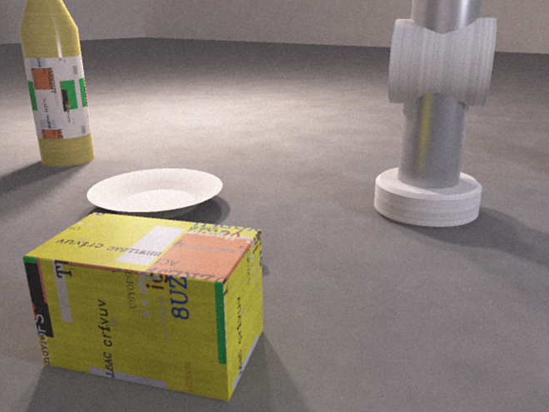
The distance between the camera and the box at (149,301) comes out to twenty-seven centimetres.
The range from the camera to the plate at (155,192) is fifty-nine centimetres.
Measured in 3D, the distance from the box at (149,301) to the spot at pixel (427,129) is thirty-three centimetres.
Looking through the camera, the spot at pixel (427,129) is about forty-nine centimetres away.
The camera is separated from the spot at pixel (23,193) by sixty centimetres.
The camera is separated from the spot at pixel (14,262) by forty-three centimetres.
